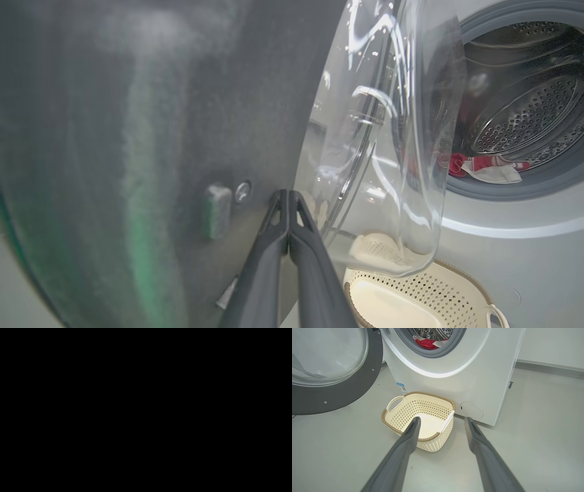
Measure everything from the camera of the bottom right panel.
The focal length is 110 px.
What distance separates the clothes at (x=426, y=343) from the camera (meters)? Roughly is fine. The depth is 0.49 meters.
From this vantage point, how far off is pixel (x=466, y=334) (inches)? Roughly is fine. Roughly 14 inches.
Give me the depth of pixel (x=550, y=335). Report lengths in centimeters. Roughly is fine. It's about 64 centimeters away.
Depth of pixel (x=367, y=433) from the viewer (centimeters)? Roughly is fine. Estimated at 67 centimeters.
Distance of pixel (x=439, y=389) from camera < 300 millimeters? No
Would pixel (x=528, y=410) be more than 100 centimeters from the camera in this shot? No
